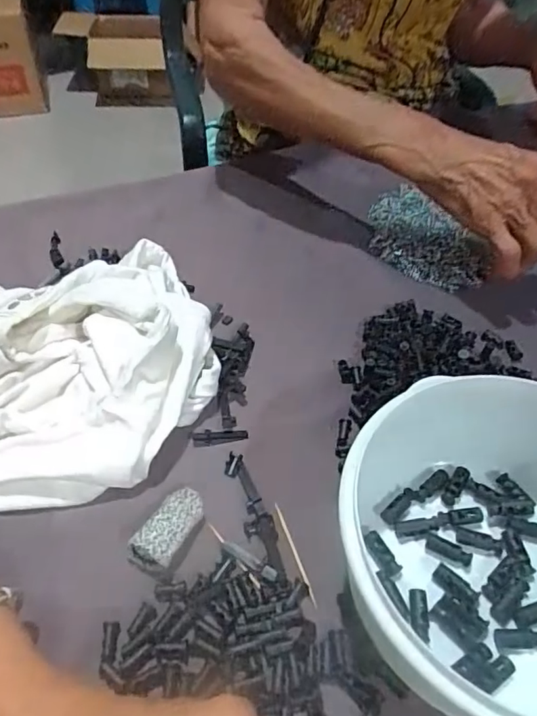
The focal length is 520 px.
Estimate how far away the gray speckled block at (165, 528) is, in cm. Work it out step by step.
Endpoints: (194, 489), (139, 566)
Physical size ~ 5.3 cm
Size in the image = sqrt((194 - 139)**2 + (566 - 489)**2) = 95 px
Distance from the camera = focal length * physical size / size in the image = 520 * 5.3 / 95 = 29.0 cm
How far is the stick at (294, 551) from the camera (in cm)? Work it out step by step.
Endpoints: (274, 507), (315, 608)
Physical size ~ 6.1 cm
Size in the image = sqrt((315 - 274)**2 + (608 - 507)**2) = 109 px
Distance from the camera = focal length * physical size / size in the image = 520 * 6.1 / 109 = 29.1 cm
